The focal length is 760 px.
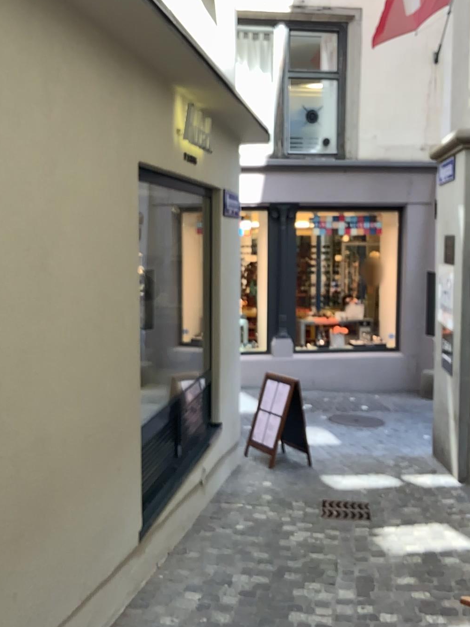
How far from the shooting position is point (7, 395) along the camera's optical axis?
7.96 ft

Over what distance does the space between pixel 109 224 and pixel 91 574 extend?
152cm

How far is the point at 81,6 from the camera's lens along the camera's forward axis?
2.80 metres

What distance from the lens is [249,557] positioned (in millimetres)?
4482

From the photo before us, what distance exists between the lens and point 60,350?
2858 millimetres

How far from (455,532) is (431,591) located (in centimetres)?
105

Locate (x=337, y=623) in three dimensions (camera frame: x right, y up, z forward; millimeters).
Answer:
(485, -1475, 3615)

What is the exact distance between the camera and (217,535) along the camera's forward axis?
4.83 meters

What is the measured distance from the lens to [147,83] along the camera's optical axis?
3.89 metres

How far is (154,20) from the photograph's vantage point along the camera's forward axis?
9.70 feet

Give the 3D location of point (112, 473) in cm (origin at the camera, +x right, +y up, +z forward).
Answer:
(-57, -74, 352)

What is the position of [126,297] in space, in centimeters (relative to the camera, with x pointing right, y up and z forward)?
(-49, 7, 345)

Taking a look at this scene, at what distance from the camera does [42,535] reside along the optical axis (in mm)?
2728

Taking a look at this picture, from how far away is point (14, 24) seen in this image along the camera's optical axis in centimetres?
241
